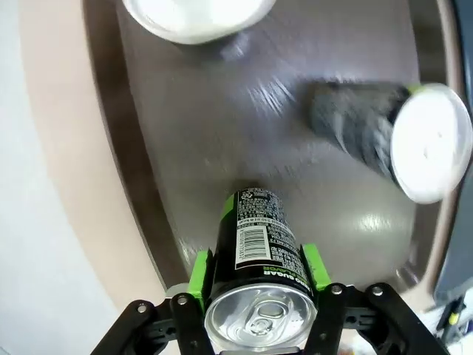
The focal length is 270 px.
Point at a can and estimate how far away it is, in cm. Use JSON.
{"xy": [260, 303], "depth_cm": 10.9}
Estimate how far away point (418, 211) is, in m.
0.240
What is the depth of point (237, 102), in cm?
19.7
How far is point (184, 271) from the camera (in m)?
0.254
